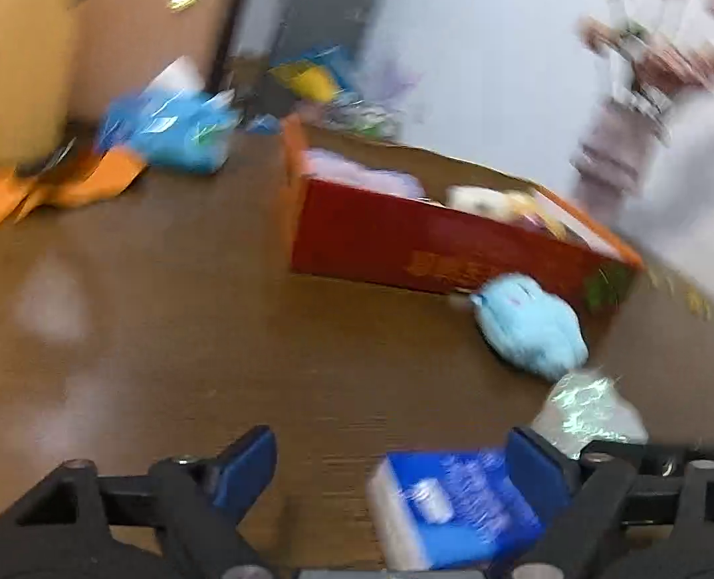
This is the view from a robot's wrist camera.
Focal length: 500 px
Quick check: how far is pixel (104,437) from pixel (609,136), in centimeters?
Around 84.3 centimeters
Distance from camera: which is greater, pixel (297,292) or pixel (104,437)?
Pixel (297,292)
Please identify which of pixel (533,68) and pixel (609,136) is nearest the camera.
Pixel (609,136)
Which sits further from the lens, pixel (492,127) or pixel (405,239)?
Pixel (492,127)
